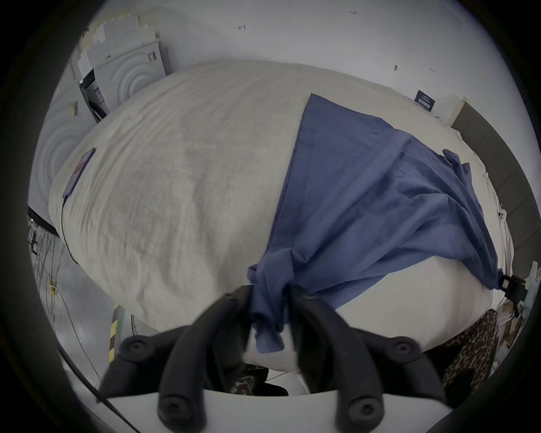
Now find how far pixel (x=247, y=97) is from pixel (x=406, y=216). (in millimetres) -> 373
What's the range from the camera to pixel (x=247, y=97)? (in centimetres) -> 28.7
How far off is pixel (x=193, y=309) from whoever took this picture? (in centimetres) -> 11.6
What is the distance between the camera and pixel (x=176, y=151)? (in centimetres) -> 20.4
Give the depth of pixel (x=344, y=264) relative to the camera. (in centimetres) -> 13.5
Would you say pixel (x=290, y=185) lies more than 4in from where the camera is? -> yes
